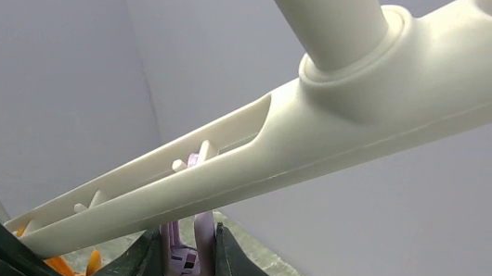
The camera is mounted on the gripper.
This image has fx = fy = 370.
Tell me the distance between the camera and the lilac clip at pixel 190,261. Give it in centimetres. Roughly is fine. Answer: 14
